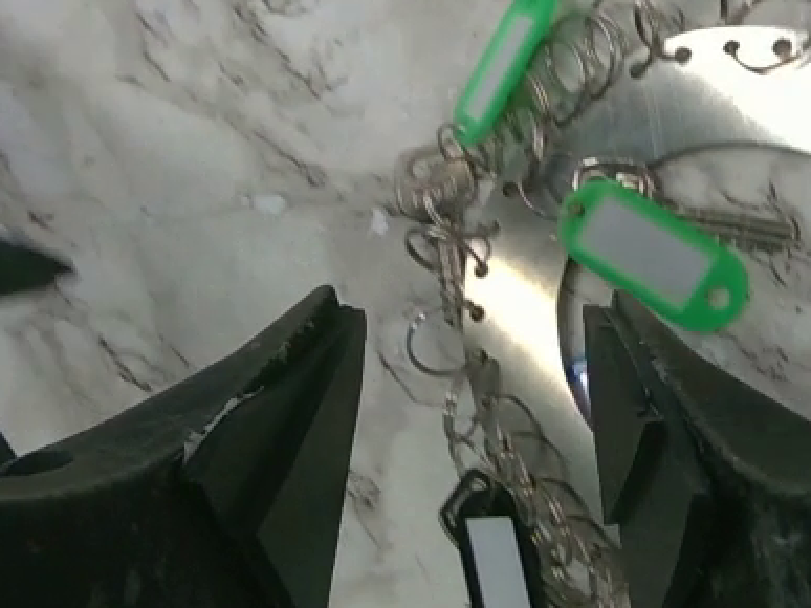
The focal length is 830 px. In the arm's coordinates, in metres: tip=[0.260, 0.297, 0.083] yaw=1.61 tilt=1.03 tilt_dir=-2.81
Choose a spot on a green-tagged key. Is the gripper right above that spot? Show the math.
Green-tagged key: at (617, 233)
Going straight down, the gripper lands at: (599, 300)
Offset right in the picture ≈ 0.006 m
Offset up in the picture ≈ 0.017 m
Picture right, in the arm's axes = (cos(yaw), sin(yaw)) = (cos(1.61), sin(1.61)) = (-0.039, 0.999)
Picture up, in the arm's axes = (-sin(yaw), cos(yaw)) = (-0.999, -0.039)
Move = offset right × picture right + offset up × picture up = 0.006 × (-0.039, 0.999) + 0.017 × (-0.999, -0.039) = (-0.017, 0.005) m
New position = tip + move = (0.260, 0.297) + (-0.017, 0.005) = (0.243, 0.302) m
Distance to move = √((-0.017)² + 0.005²) = 0.018 m
Lined up (within 0.02 m)? 0.018 < 0.02, so yes
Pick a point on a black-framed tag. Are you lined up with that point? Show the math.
Black-framed tag: at (501, 562)
Going straight down, the gripper lands at: (599, 300)
Offset right in the picture ≈ -0.031 m
Offset up in the picture ≈ -0.070 m
Picture right, in the arm's axes = (cos(yaw), sin(yaw)) = (cos(1.61), sin(1.61)) = (-0.039, 0.999)
Picture up, in the arm's axes = (-sin(yaw), cos(yaw)) = (-0.999, -0.039)
Move = offset right × picture right + offset up × picture up = -0.031 × (-0.039, 0.999) + (-0.070) × (-0.999, -0.039) = (0.071, -0.028) m
New position = tip + move = (0.260, 0.297) + (0.071, -0.028) = (0.331, 0.269) m
Distance to move = √(0.071² + (-0.028)²) = 0.076 m
Lined up (within 0.02 m)? 0.076 ≥ 0.02, so no
